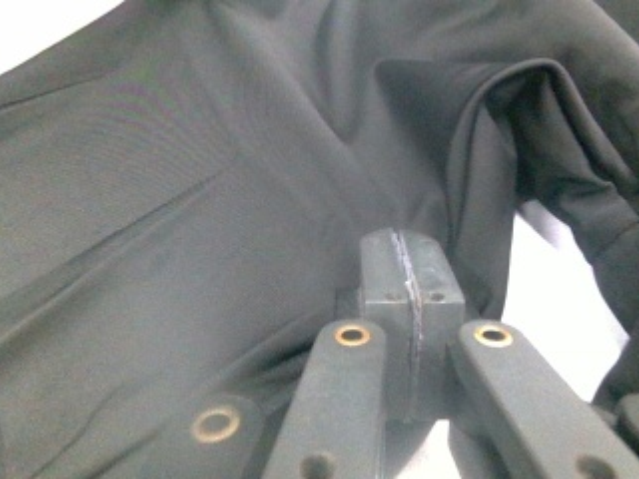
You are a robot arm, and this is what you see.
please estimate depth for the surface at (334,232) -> Looks like 5.5 inches.
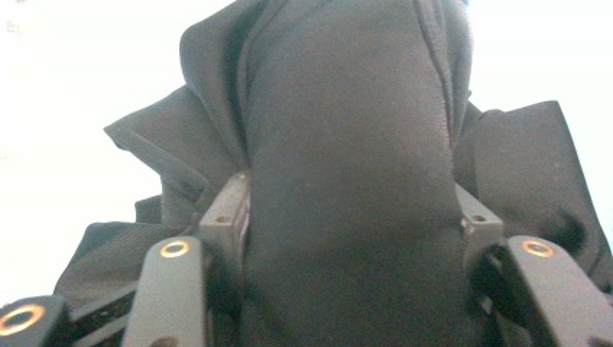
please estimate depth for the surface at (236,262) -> Looks like 2.9 inches.
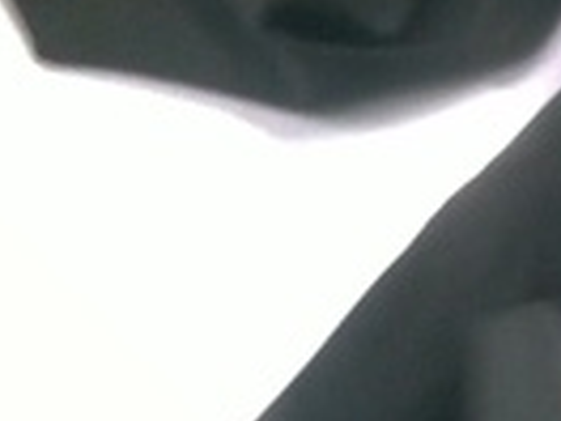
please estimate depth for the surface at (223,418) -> Looks like 4.4 inches.
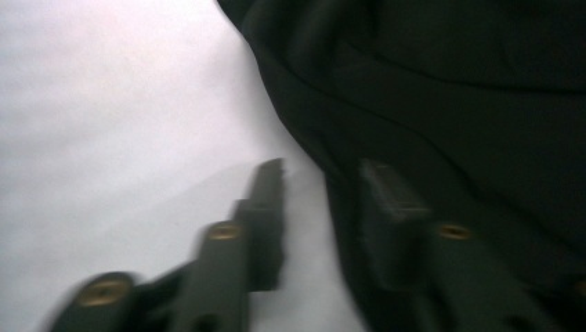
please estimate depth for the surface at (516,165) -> Looks like 4.4 inches.
